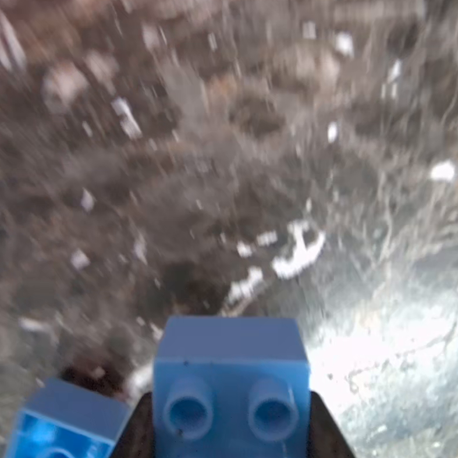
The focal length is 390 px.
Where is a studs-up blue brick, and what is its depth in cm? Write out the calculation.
Pixel: (230, 415)
Opposite edges: (155, 433), (307, 433)
Size in pixels = 307 - 155 = 152 px
Real size ≈ 3.1 cm
Distance from the camera = focal length × real size / size in pixels = 390 × 3.1 / 152 = 8.0 cm
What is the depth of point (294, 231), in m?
0.140
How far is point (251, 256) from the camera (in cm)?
14.1
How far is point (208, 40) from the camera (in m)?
0.139
